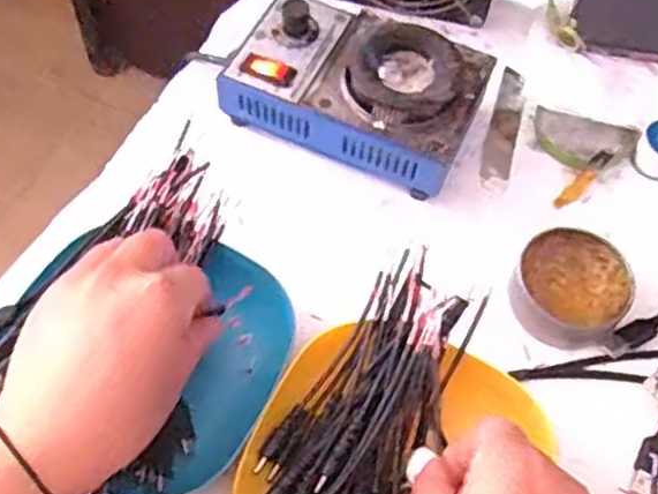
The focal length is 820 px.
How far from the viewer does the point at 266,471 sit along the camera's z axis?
398 mm

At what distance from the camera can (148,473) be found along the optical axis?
395 millimetres

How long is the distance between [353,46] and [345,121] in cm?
5.1

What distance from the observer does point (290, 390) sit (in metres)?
0.409

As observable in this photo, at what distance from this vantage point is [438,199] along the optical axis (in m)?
0.508

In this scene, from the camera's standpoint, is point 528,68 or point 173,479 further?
point 528,68

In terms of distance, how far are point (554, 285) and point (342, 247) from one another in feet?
0.400

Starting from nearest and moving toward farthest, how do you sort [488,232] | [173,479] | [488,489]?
[488,489], [173,479], [488,232]

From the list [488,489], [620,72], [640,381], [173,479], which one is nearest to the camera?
[488,489]

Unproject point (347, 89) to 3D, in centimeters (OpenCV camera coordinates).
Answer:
(1.1, -9.4, 49.0)

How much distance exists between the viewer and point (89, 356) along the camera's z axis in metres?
0.334

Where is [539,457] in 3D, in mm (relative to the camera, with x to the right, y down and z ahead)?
(82, 81, 321)

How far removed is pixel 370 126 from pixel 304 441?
0.613ft

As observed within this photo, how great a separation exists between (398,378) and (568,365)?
0.110 metres

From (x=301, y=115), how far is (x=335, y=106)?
0.071 feet

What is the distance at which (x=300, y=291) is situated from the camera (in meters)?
0.468

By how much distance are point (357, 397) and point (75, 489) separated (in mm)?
138

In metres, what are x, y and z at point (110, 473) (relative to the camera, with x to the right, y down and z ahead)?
(-0.091, 0.094, 0.342)

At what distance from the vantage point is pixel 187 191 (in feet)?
1.468

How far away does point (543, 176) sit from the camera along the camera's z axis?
0.522 meters

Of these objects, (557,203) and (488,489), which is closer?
(488,489)

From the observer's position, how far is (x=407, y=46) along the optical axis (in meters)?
0.495

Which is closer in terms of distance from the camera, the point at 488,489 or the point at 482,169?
the point at 488,489
